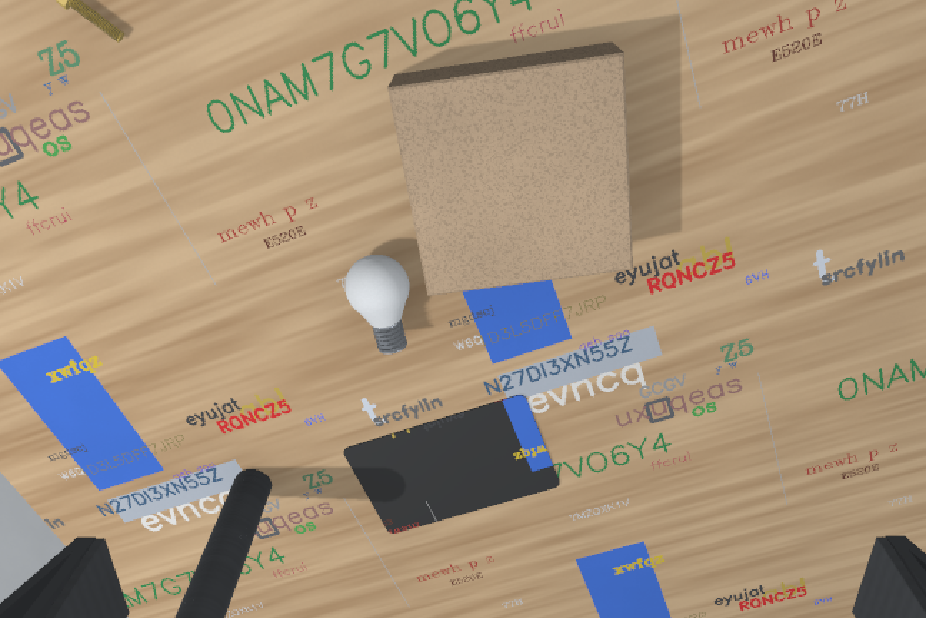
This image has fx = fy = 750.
**For this image, determine the depth of the bolt. Give it in centimetres. Use a full sentence.**
The estimated depth of the bolt from the camera is 24.1cm.

**Which is in closer range of the fingertips, the box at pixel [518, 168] or the cylinder? Use a full sentence.**
The jaws are nearer to one of the box and the cylinder, namely the box.

**What lateral and vertical jog brings the TCP onto the line toward the bolt? Give it in centimetres. Use a full sentence.**
To center the bolt on the tool axis, the gripper moves 13.3cm left and 6.2cm up.

**Would moving the gripper 40cm in its pointing direction leave it still before the spot at pixel [590, 438]? (Y/N)**
N

**Which direction, left or right, aligns the end effector with the card? Use a full sentence.**
The lateral correction needed for the card is to the left.

**How far must I push the gripper forward so the fingertips line up with the card? Give it in centimetres. Use a full sentence.**
Projected onto the approach axis, the distance from the fingertips to the card comes to 19.4cm.

